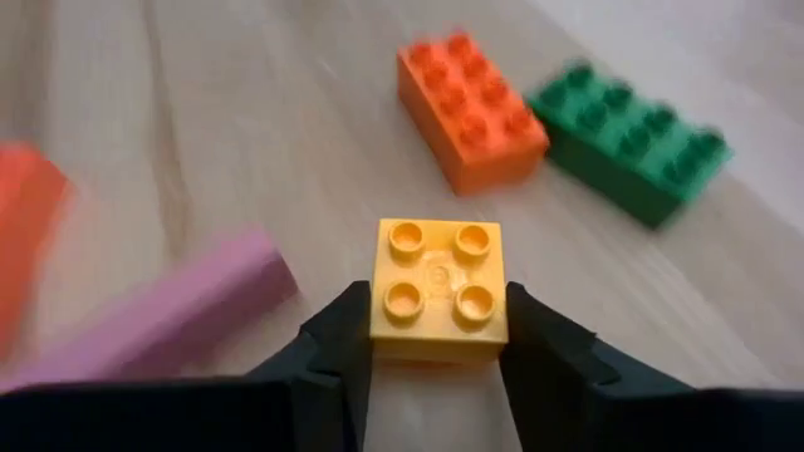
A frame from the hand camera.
Farther one, the small yellow square block at 440,320 or the orange block at 32,180? -> The orange block.
Is the small yellow square block at 440,320 more than 4.7 cm wide, edge to edge? -> No.
